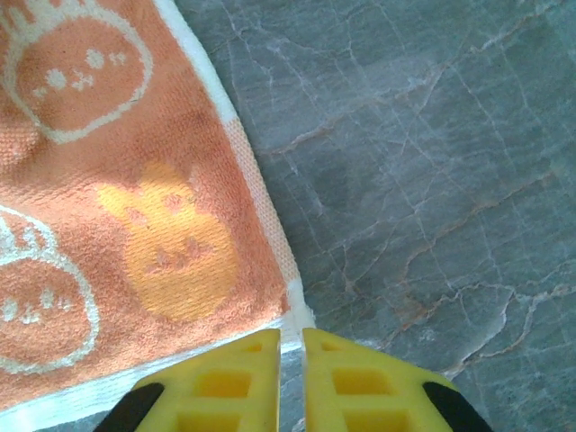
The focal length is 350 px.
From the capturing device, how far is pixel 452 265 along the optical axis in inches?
4.76

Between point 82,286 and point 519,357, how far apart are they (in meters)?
0.16

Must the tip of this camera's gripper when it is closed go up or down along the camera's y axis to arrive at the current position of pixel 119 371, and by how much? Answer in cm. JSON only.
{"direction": "down", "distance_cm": 2.3}

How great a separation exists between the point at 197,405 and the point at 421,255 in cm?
8.9

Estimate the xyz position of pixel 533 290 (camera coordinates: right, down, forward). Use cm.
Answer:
(8.4, 2.7, 12.1)

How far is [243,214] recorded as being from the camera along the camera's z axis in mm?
122

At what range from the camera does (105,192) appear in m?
0.12

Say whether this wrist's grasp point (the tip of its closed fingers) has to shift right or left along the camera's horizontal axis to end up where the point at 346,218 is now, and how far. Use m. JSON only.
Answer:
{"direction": "right", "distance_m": 0.019}

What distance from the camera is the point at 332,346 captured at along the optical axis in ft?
0.26

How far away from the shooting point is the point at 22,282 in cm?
12.7

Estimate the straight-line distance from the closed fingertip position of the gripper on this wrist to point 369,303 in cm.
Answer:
4.0

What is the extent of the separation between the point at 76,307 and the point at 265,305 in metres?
0.07

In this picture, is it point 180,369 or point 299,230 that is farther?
point 299,230

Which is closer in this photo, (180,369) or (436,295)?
(180,369)

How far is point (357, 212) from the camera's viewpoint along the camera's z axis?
0.12 m

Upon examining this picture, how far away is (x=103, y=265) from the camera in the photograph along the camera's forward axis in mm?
125

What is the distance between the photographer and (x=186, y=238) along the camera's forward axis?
12.4cm

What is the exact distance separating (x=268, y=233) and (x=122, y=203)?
5.2 centimetres

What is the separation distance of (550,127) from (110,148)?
150 millimetres

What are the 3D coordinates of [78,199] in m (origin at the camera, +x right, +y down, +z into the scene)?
(-0.075, -0.005, 0.123)

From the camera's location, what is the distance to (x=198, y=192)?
0.12 m

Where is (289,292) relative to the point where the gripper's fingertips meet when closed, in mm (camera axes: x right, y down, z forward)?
(-1, -8, 29)

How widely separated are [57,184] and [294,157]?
85 millimetres

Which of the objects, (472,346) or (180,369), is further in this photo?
(472,346)

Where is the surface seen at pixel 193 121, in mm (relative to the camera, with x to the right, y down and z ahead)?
(-33, -31, 120)
